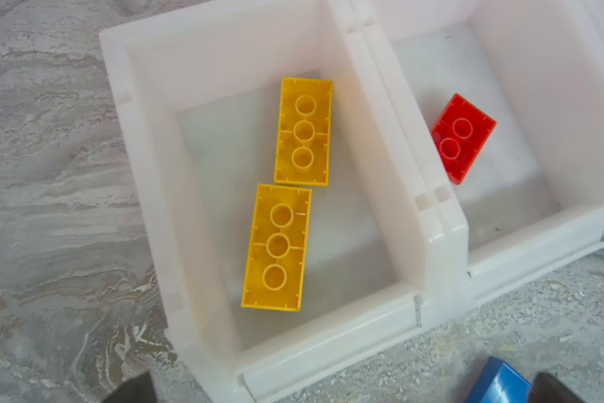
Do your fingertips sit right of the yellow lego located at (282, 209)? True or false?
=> true
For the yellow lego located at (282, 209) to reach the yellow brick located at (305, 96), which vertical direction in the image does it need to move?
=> up
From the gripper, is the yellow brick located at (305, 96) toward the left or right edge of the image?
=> left
